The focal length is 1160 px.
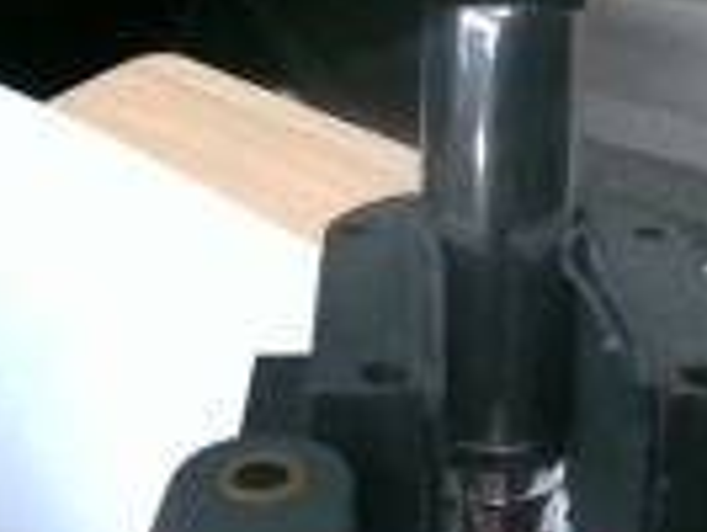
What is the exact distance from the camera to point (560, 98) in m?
0.085

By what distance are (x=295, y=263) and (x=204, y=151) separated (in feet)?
0.466

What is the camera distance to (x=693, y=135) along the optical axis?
1834 mm

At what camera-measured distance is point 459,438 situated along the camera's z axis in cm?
9.3

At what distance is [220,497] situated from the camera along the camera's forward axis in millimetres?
69

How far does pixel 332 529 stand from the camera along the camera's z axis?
0.216 ft

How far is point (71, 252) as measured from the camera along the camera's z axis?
486mm

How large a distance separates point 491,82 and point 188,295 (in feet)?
1.233

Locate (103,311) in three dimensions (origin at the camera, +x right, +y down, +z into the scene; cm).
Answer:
(-9.6, 1.7, 45.1)

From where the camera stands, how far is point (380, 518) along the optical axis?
7.6 centimetres

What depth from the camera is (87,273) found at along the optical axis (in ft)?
1.553

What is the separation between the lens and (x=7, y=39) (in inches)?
56.22

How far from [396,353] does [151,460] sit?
1.049ft

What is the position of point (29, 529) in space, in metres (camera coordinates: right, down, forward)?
(-0.101, 0.082, 0.366)

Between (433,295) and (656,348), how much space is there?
0.056 ft

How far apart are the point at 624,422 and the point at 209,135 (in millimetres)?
529

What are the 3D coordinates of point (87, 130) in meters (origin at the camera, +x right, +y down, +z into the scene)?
(-0.129, -0.067, 0.568)

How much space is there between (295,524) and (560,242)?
0.111 feet
